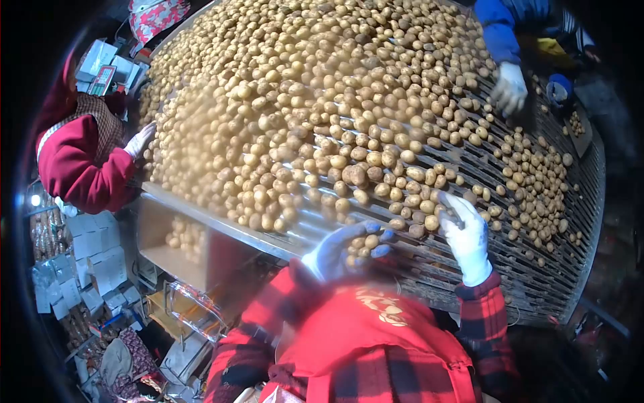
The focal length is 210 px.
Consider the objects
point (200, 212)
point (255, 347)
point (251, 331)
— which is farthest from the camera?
point (200, 212)

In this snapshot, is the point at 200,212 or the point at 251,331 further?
the point at 200,212

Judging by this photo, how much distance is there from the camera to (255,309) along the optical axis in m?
0.331

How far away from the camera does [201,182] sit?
47.0cm

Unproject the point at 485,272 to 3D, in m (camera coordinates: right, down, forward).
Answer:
(0.249, 0.079, 0.270)

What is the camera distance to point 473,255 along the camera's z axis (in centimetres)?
27.6

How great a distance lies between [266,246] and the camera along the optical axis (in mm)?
455

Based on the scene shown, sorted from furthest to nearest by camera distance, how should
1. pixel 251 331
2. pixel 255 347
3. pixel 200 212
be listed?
pixel 200 212
pixel 251 331
pixel 255 347

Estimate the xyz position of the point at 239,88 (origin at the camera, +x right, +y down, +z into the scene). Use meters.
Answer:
(-0.225, -0.319, 0.371)

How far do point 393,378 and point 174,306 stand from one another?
98.9cm

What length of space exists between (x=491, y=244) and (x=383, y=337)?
0.469 meters

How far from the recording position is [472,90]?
38.3 centimetres

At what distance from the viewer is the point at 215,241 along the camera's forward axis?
80.8 cm

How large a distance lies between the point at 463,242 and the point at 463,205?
0.200 ft

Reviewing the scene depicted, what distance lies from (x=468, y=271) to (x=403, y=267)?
0.227 metres

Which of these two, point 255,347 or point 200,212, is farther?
point 200,212

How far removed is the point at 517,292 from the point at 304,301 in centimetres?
65.5

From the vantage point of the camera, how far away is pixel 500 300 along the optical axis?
0.256 m

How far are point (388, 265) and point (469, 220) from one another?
25.3 centimetres

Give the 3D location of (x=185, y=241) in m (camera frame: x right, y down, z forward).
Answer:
(-0.610, 0.070, 0.677)

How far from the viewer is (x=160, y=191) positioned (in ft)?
1.666

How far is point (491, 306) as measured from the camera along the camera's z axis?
25.5 cm
